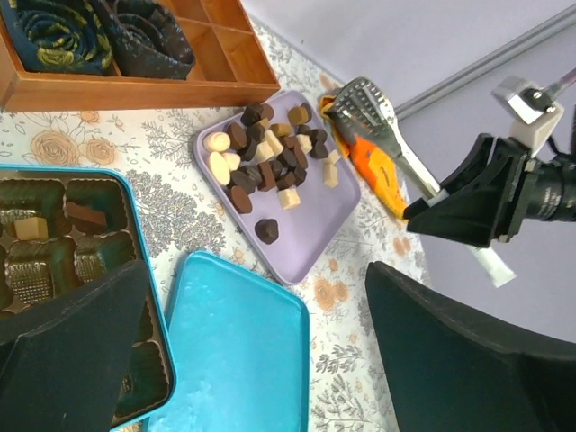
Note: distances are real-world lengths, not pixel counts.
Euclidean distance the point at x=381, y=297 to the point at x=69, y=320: 9.6 centimeters.
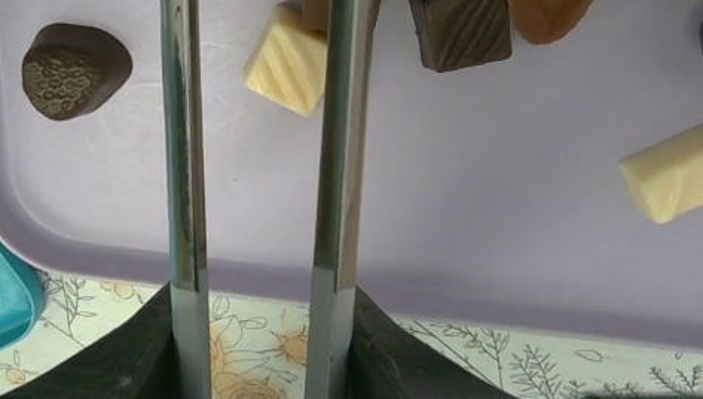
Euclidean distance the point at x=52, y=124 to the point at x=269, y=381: 13.9 centimeters.
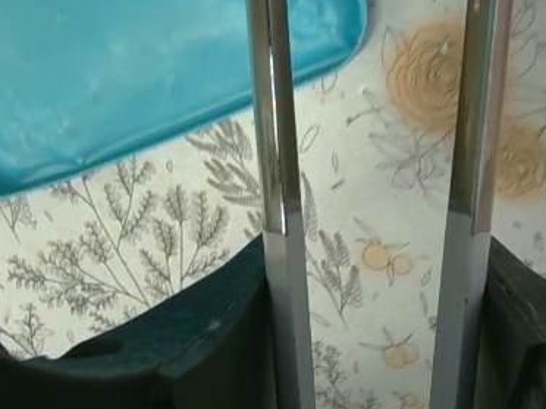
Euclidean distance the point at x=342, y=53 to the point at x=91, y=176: 11.7 centimeters.
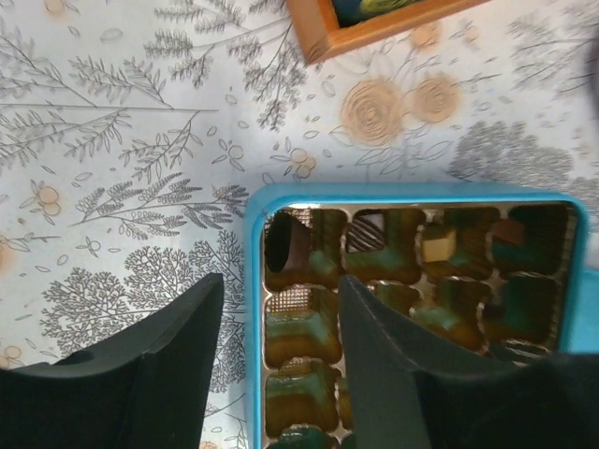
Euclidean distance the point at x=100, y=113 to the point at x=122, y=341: 17.1 centimeters.
